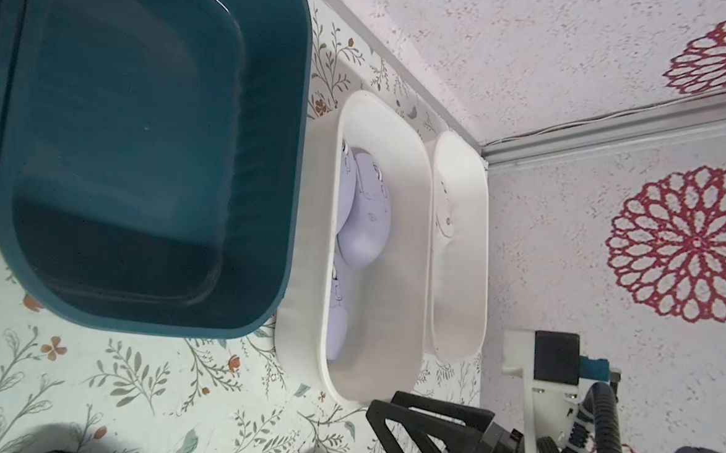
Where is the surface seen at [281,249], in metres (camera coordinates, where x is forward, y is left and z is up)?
(0.284, 0.059, -0.016)

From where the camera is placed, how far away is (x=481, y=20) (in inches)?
21.39

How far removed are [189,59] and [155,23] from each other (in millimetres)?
29

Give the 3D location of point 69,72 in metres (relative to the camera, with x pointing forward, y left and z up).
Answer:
(0.231, 0.172, 0.084)

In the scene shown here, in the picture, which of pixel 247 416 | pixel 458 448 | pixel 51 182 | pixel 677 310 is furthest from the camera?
pixel 677 310

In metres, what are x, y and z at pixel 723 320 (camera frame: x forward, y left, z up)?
(0.636, -0.490, -0.128)

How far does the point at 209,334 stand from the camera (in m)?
0.211

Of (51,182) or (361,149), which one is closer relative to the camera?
(51,182)

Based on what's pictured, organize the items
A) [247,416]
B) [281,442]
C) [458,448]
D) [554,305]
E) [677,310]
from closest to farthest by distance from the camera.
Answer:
1. [458,448]
2. [247,416]
3. [281,442]
4. [677,310]
5. [554,305]

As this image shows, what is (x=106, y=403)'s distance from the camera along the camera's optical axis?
22.3 centimetres

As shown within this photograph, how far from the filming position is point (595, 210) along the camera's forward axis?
748 millimetres

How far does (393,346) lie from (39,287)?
0.333 m

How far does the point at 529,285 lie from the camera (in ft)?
2.555

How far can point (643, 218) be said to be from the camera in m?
0.710

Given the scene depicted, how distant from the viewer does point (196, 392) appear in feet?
0.892

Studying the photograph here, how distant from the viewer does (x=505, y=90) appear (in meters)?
0.674

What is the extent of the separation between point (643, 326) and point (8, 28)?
0.799 m

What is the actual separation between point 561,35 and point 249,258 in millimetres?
480

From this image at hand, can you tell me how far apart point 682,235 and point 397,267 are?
49.0cm

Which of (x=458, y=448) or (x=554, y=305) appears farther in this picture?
(x=554, y=305)

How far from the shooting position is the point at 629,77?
643 millimetres

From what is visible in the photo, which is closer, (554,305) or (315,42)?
(315,42)

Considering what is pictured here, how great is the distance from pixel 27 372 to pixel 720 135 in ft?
2.814
